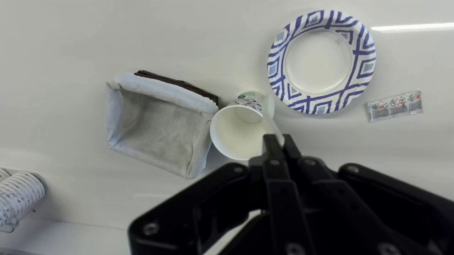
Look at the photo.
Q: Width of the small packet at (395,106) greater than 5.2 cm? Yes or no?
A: No.
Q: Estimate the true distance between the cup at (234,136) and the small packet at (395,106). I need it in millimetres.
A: Looks like 254 mm.
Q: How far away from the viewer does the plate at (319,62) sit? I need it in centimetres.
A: 40.5 cm.
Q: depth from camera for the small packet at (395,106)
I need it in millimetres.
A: Looks like 405 mm.
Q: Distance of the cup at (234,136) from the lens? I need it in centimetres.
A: The cup at (234,136) sits about 40.6 cm away.
